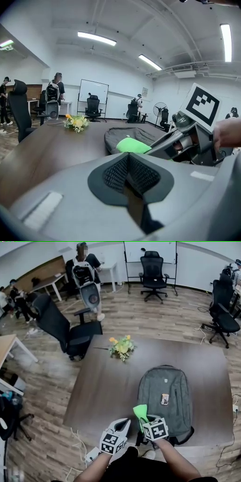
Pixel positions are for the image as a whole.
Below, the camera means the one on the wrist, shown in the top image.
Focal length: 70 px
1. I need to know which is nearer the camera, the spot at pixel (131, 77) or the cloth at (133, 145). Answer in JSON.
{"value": "cloth at (133, 145)"}
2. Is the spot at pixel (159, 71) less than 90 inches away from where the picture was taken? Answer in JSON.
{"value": false}
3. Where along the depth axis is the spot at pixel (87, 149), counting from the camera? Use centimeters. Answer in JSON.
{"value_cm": 31.6}
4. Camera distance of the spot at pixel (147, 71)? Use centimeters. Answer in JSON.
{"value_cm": 336.3}
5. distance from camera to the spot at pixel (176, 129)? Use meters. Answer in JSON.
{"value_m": 0.140}
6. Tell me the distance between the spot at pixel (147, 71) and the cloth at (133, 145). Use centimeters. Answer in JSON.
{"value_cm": 450.9}
